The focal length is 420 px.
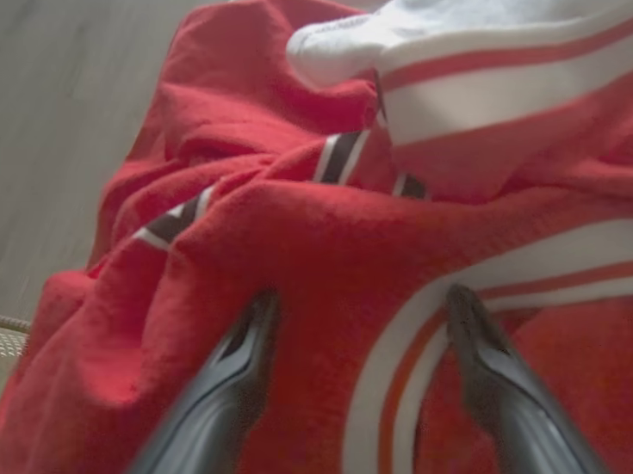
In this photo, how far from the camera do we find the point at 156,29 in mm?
814

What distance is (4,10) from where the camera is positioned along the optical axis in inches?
37.02

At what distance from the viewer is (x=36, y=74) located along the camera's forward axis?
2.756ft

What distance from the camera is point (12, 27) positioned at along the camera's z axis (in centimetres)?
91.2

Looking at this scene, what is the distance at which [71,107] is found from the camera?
78.7 centimetres

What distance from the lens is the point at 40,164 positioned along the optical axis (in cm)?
75.4

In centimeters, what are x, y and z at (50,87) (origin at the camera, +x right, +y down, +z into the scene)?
(-49.6, -28.1, 82.1)

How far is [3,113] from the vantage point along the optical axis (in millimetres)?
819

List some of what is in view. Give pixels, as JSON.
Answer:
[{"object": "crumpled red garment", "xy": [586, 150]}]

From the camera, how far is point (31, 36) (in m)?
0.886
